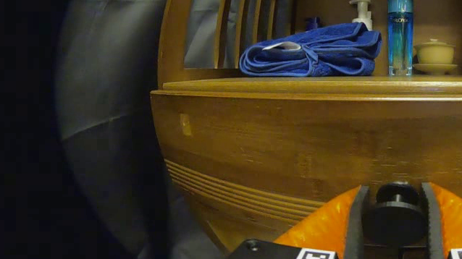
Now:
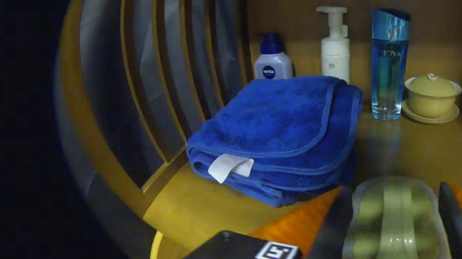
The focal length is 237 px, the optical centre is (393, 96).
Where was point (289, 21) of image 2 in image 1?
[329, 12]
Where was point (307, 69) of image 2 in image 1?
hidden
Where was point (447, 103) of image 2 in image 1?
[446, 51]
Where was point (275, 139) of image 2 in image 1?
[320, 37]
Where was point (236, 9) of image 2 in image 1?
[290, 2]
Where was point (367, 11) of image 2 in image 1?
[384, 4]
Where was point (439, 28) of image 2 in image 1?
[436, 12]
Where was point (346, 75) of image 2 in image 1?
hidden
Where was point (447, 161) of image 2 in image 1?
[449, 76]
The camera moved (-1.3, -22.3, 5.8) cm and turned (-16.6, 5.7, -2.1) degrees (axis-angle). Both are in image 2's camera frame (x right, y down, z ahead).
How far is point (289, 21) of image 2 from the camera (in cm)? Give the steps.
Same point in image 1: (329, 12)
Lens distortion: too large to triangulate
Estimated depth ≈ 35.3 cm
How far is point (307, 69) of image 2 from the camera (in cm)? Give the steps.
Same point in image 1: hidden, so can't triangulate
Estimated depth ≈ 39.3 cm
